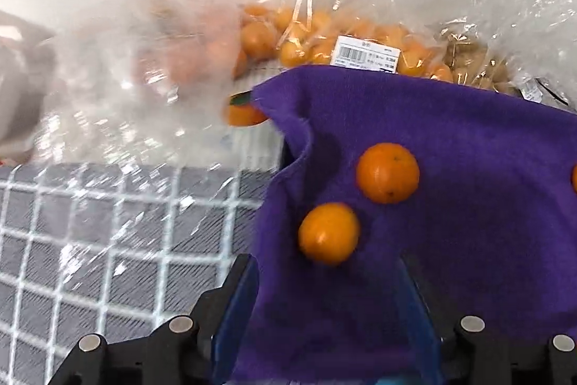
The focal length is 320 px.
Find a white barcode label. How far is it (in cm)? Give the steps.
Location: (350, 52)
Endpoints: (333, 49), (398, 59)
Span in pixels = sqrt((398 - 333)**2 + (59 - 49)**2) = 66 px
Real span ~ 5.7 cm
Depth = focal length * real span / span in pixels = 320 * 5.7 / 66 = 27.6 cm
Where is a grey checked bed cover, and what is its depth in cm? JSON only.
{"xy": [79, 250], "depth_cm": 17.3}
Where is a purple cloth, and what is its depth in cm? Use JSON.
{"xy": [502, 235], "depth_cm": 21.0}
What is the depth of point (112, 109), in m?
0.196
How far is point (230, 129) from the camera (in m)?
0.244
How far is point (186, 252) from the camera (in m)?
0.184
